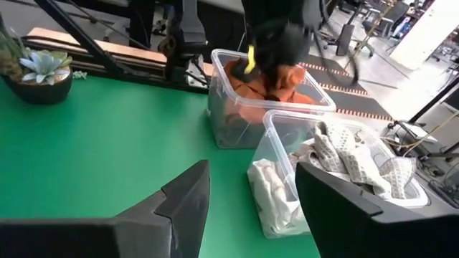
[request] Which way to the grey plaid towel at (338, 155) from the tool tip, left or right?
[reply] right
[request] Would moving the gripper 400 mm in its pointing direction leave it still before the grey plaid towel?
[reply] no
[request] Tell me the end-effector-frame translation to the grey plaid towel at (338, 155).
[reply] right 139 mm; down 92 mm; forward 195 mm
